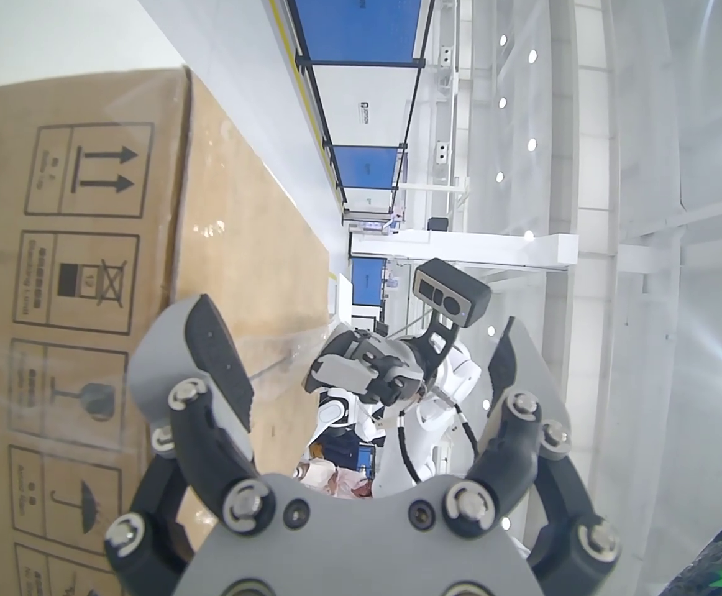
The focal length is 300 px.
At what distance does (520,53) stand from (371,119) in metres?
4.223

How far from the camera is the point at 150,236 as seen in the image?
9.4cm

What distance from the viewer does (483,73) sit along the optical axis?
19.294 ft

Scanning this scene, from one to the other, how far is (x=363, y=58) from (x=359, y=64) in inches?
2.97

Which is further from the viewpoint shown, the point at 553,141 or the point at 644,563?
the point at 553,141

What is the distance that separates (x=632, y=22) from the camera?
374.2 cm

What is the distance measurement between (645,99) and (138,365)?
20.374 feet

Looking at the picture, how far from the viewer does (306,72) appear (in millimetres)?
2788

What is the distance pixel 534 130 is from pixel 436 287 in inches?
255.22

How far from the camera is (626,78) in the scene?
4050mm

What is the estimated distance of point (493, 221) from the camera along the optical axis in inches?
250.77

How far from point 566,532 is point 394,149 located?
4.461 meters

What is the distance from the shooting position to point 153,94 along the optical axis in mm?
96

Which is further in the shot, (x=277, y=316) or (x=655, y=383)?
(x=655, y=383)

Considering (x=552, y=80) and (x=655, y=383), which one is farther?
(x=552, y=80)

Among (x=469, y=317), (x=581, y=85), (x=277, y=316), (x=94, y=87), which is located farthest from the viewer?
(x=581, y=85)

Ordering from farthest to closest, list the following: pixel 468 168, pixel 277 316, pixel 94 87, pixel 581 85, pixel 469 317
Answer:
pixel 468 168, pixel 581 85, pixel 469 317, pixel 277 316, pixel 94 87

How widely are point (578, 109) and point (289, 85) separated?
177.47 inches

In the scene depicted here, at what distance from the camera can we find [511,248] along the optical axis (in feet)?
17.776

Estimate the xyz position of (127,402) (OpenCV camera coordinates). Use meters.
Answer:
(-0.075, 0.033, 0.091)

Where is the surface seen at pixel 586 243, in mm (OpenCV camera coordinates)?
(3485, -847, 4489)

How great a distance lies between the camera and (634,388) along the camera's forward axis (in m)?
3.960

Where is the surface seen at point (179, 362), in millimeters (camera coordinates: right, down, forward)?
(-51, 18, 82)
